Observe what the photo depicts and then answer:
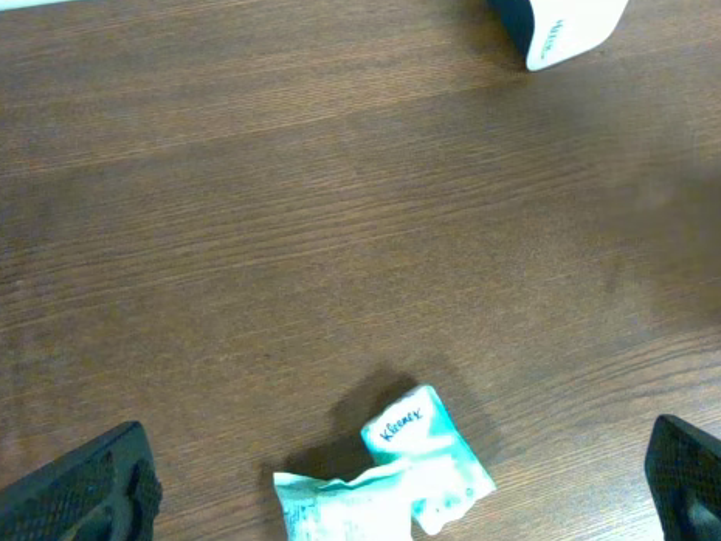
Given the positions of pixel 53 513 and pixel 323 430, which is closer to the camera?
pixel 53 513

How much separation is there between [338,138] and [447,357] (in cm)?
18.4

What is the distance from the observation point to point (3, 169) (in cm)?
38.2

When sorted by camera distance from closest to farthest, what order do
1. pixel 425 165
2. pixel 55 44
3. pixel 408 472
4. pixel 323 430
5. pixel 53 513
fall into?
pixel 53 513 → pixel 408 472 → pixel 323 430 → pixel 425 165 → pixel 55 44

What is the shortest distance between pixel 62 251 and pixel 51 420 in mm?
113

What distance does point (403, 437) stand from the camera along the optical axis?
30.4 cm

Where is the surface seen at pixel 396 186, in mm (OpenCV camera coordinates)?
(28, -63, 380)

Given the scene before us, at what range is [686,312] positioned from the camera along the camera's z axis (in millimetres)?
353

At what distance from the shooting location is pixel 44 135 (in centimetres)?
38.9

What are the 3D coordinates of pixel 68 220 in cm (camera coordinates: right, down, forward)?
(-20.4, -3.5, 37.1)

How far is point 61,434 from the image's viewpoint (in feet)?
1.092

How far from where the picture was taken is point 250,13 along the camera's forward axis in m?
0.420

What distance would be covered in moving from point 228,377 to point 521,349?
20.1 centimetres

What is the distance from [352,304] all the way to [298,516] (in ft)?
0.450

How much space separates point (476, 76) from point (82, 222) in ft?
1.045

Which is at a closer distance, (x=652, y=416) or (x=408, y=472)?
(x=408, y=472)

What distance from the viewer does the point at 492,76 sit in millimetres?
406

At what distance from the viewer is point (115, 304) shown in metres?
0.355

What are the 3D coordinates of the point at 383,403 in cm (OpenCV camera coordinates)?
(1.6, 8.9, 33.7)

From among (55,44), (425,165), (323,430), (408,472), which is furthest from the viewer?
(55,44)

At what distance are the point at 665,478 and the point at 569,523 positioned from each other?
277 mm

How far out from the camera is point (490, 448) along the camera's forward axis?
329mm

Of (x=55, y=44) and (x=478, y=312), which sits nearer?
(x=478, y=312)
